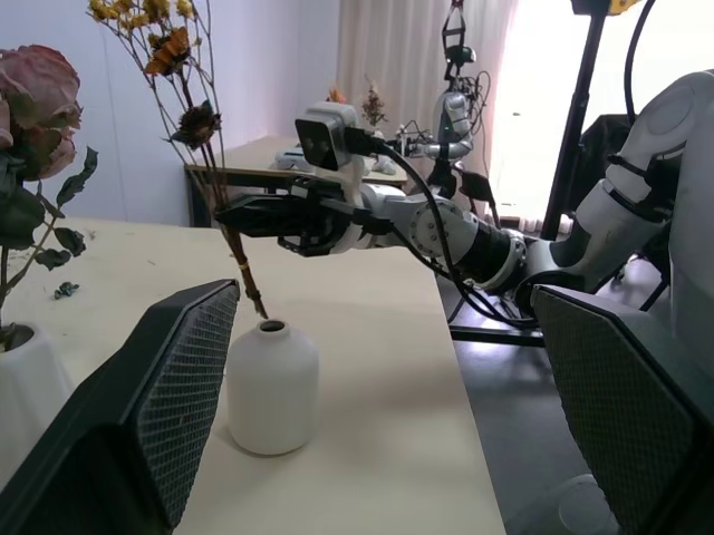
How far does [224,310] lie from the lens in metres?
0.095

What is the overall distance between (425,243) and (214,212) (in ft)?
0.641

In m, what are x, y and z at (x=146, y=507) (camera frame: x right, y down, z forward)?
(-0.030, 0.035, 0.064)

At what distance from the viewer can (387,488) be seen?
12.66 inches

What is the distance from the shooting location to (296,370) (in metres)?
0.321

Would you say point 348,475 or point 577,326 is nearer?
point 577,326

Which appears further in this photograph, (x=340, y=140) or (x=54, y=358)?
(x=340, y=140)

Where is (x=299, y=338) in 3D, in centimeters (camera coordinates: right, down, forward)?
(-4.1, 5.2, 33.6)

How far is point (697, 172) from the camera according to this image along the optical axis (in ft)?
0.990

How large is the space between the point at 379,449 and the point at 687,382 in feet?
1.071

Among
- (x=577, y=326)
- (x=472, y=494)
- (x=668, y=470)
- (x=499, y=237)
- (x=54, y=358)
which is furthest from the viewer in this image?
(x=499, y=237)

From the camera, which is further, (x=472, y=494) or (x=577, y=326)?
(x=472, y=494)

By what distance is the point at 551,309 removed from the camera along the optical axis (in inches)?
3.75

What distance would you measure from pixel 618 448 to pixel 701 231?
30.2cm

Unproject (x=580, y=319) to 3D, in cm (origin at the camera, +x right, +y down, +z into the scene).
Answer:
(4.3, 0.9, 8.2)

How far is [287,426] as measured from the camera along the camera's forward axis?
32.5cm

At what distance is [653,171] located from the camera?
0.340 m

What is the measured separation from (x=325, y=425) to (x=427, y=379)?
0.118 m

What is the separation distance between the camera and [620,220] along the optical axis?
369 mm

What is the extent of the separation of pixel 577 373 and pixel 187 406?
0.232 feet

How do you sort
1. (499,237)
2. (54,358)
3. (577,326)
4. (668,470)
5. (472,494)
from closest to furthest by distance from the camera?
(668,470) < (577,326) < (54,358) < (472,494) < (499,237)

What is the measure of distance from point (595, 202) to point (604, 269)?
6.1 cm

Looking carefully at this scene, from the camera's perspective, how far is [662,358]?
0.065 m
